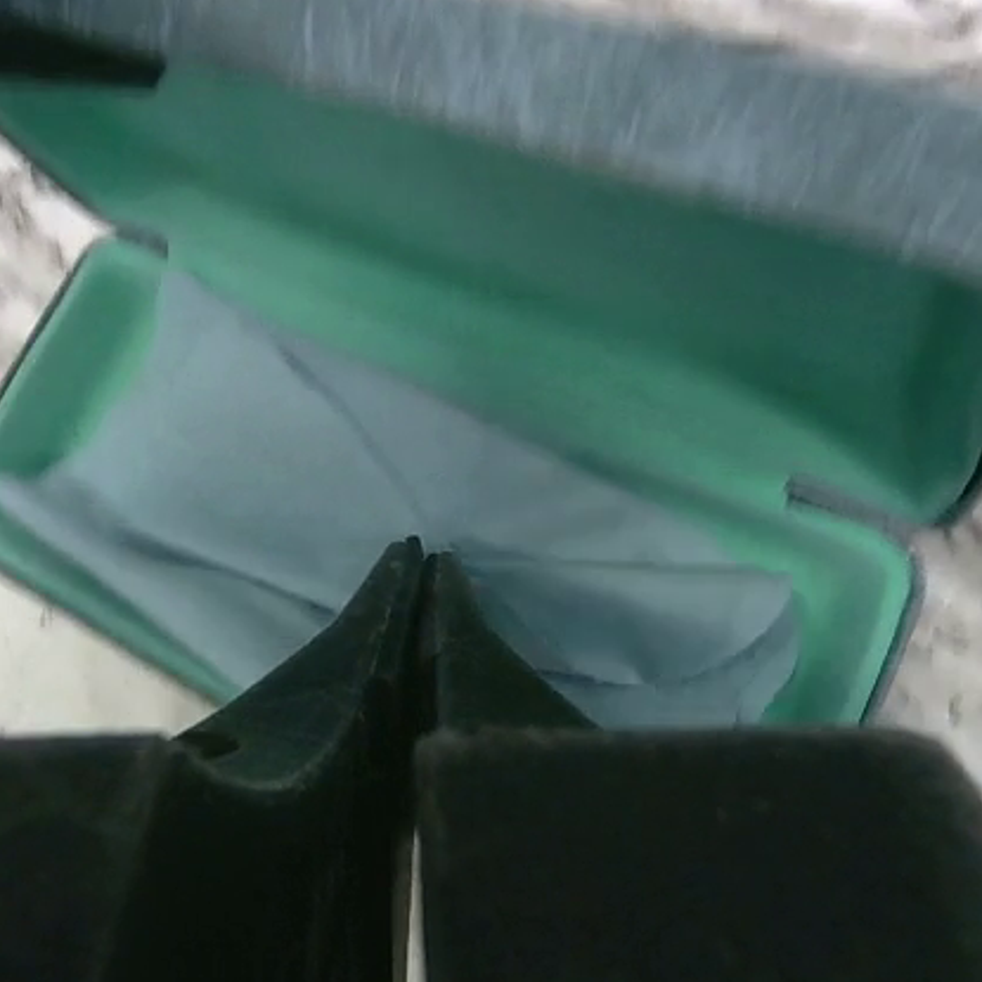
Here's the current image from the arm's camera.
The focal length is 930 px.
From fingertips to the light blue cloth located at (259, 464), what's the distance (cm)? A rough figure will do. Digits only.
4
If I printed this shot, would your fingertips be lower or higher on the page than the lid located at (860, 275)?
lower
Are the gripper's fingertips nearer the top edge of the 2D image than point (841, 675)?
yes
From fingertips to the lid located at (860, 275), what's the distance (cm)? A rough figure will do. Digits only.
8
